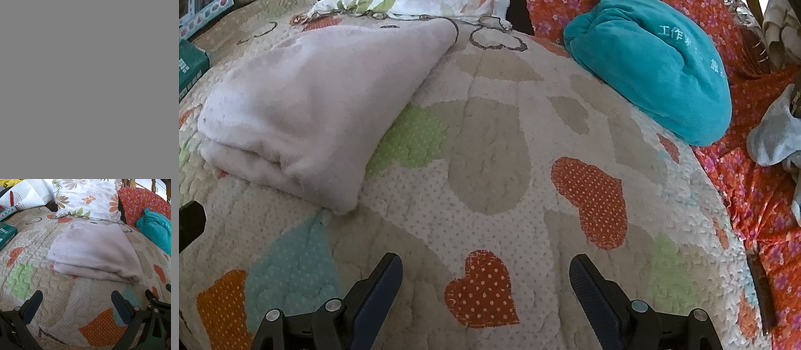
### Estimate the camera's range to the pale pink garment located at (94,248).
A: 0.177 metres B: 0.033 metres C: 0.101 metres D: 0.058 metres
A: 0.177 metres

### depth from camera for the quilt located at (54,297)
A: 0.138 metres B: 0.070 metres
A: 0.138 metres

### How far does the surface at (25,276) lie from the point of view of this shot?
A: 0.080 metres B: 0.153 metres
B: 0.153 metres

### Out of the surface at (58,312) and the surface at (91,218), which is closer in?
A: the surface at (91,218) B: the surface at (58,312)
B: the surface at (58,312)

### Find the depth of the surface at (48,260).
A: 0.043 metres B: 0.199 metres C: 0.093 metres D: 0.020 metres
B: 0.199 metres

